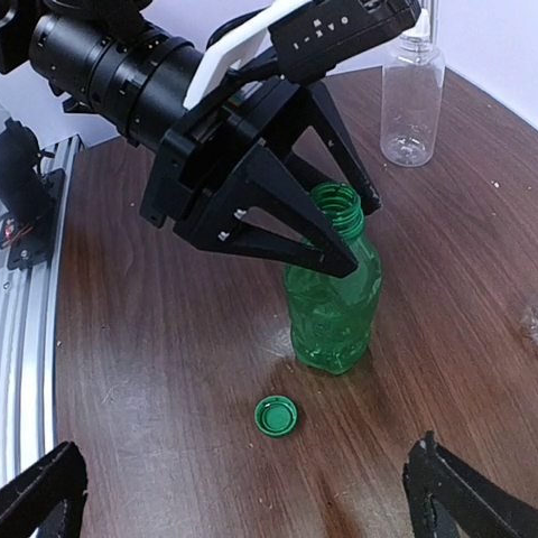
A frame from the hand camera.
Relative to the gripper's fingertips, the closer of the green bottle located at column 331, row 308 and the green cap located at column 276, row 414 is the green bottle.
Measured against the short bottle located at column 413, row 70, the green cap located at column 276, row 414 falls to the left in the image.
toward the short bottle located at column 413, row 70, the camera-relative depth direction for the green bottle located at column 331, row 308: farther
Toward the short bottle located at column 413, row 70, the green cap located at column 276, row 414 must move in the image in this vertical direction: up.
